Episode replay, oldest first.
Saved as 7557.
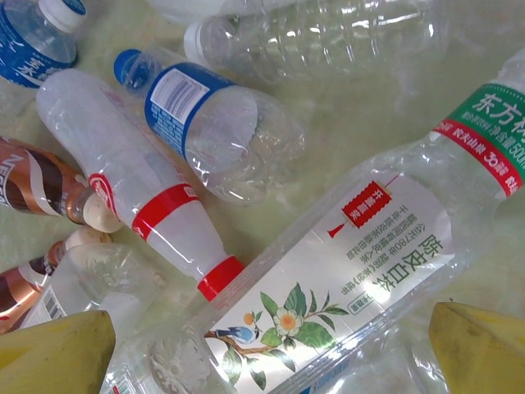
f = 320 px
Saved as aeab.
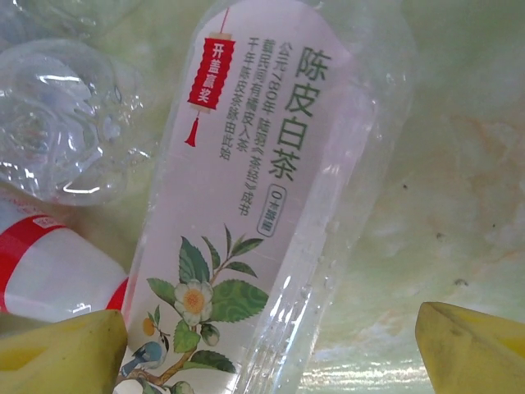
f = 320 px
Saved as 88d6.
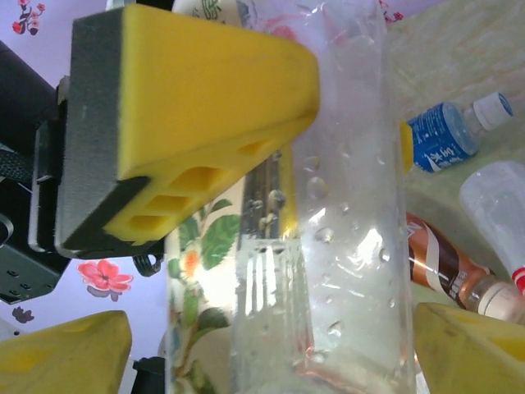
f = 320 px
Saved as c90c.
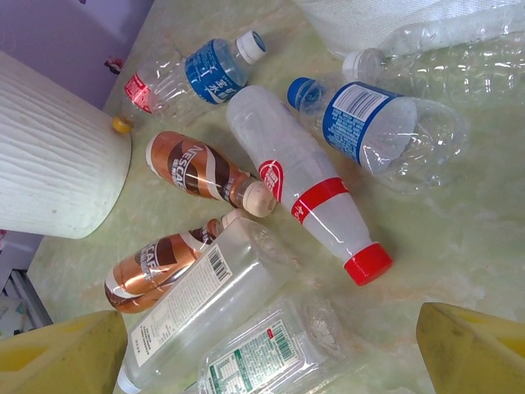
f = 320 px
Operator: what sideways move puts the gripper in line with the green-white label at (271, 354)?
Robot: 2 mm right
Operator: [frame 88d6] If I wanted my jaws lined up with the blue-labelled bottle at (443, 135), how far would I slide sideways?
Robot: 172 mm right
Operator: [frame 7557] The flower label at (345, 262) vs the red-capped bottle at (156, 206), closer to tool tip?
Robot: the flower label
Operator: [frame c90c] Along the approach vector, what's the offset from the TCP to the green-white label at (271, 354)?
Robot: 72 mm
